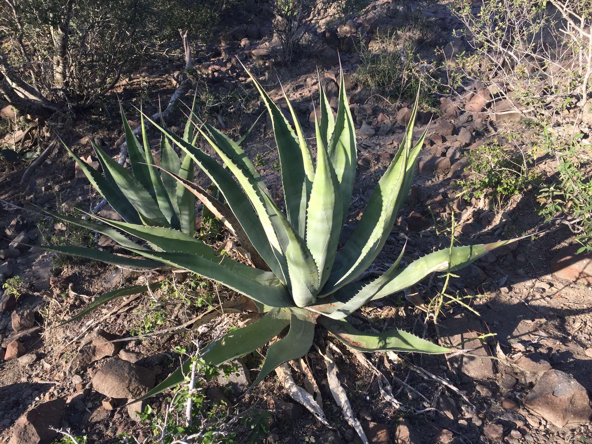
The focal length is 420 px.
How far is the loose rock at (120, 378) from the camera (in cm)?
217.8
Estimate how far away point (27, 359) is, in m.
2.64
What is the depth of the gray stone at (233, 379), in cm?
220.7
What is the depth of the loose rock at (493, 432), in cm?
203.3
